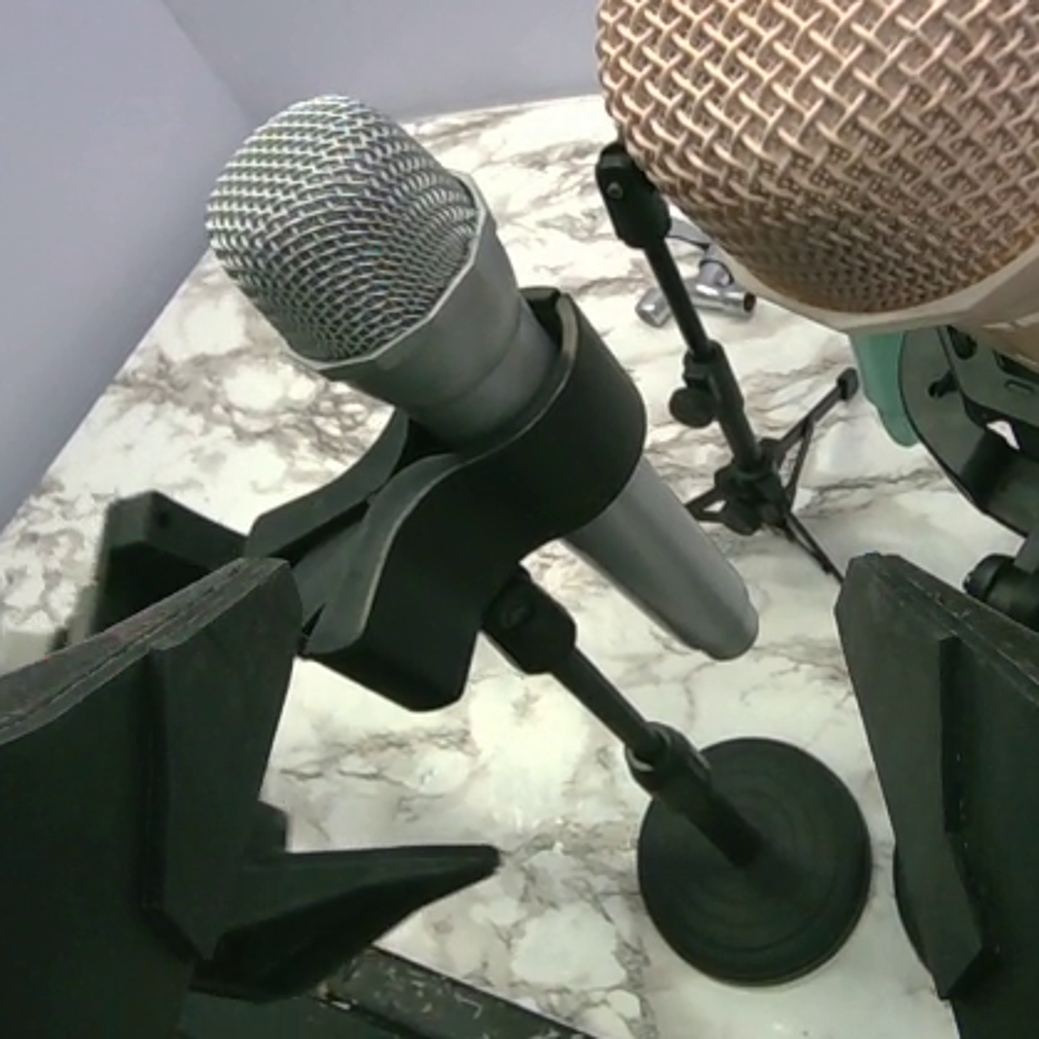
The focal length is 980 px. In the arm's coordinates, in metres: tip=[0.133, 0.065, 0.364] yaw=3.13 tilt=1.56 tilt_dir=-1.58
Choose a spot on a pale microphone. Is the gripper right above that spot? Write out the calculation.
Pale microphone: pixel (884, 60)
Spot straight below the gripper: (892, 995)
Offset right in the picture ≈ 0.057 m
Offset up in the picture ≈ -0.010 m, ignoring height (the point only appears above the landing spot because of the viewpoint)
Picture right, in the arm's axes = (cos(yaw), sin(yaw)) = (cos(3.13), sin(3.13)) = (-1.000, 0.012)
Picture up, in the arm's axes = (-sin(yaw), cos(yaw)) = (-0.012, -1.000)
Move = offset right × picture right + offset up × picture up = 0.057 × (-1.000, 0.012) + (-0.010) × (-0.012, -1.000) = (-0.057, 0.011) m
Target = tip + move = (0.133, 0.065) + (-0.057, 0.011) = (0.076, 0.076) m
Length of the move = √((-0.057)² + 0.011²) = 0.058 m
Lined up (within 0.02 m)? 0.058 ≥ 0.02, so no
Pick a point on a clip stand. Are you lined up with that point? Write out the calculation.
Clip stand: pixel (745, 499)
Spot straight below the gripper: (892, 995)
Offset right in the picture ≈ -0.025 m
Offset up in the picture ≈ 0.224 m
Picture right, in the arm's axes = (cos(yaw), sin(yaw)) = (cos(3.13), sin(3.13)) = (-1.000, 0.012)
Picture up, in the arm's axes = (-sin(yaw), cos(yaw)) = (-0.012, -1.000)
Move = offset right × picture right + offset up × picture up = -0.025 × (-1.000, 0.012) + 0.224 × (-0.012, -1.000) = (0.022, -0.224) m
Target = tip + move = (0.133, 0.065) + (0.022, -0.224) = (0.155, -0.159) m
Length of the move = √(0.022² + (-0.224)²) = 0.225 m
Lined up (within 0.02 m)? 0.225 ≥ 0.02, so no
